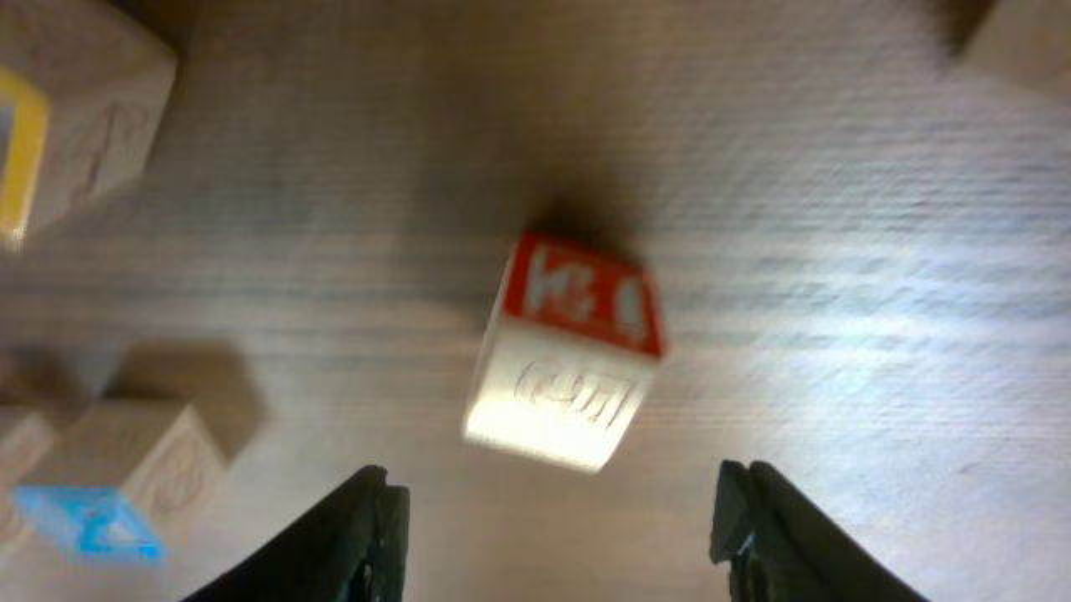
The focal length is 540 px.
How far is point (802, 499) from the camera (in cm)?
7.6
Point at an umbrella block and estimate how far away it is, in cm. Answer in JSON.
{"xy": [571, 357], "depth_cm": 9.2}
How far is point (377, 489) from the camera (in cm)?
8.1
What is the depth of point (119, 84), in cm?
8.8
